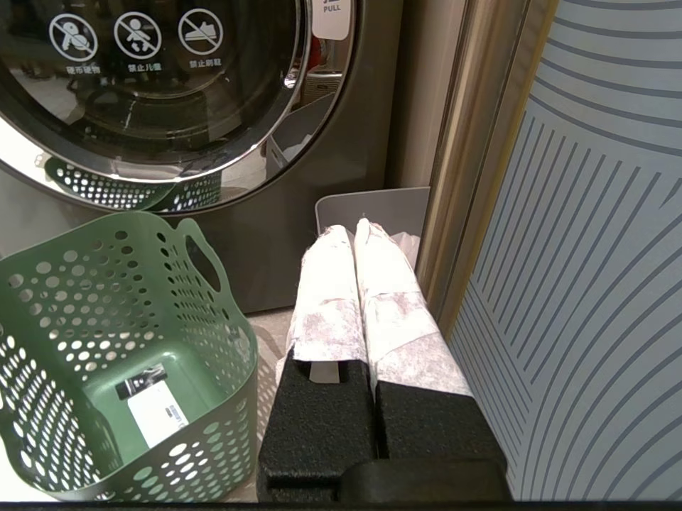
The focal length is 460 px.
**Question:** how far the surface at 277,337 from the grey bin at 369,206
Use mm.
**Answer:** approx. 325mm

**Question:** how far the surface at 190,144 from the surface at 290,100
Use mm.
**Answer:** approx. 157mm

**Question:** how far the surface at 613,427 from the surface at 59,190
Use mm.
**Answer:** approx. 700mm

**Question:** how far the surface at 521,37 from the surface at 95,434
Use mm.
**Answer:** approx. 801mm

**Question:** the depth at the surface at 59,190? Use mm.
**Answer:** approx. 638mm

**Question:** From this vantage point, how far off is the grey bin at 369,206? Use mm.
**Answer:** approx. 752mm

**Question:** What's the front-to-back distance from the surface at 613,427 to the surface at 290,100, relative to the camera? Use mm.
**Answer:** approx. 368mm

